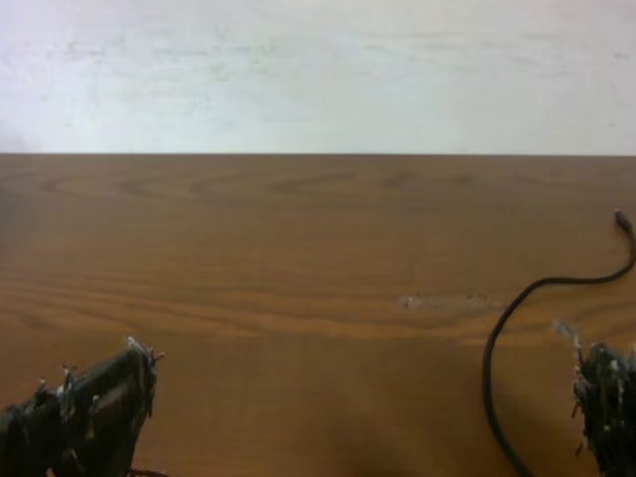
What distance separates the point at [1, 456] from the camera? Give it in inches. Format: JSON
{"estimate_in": 2.7}
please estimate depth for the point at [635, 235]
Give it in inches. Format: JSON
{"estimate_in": 15.3}
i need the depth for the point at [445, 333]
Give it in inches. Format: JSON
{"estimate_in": 12.4}
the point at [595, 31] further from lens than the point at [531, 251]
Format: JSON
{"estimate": true}
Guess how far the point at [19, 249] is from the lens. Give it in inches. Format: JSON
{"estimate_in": 18.2}
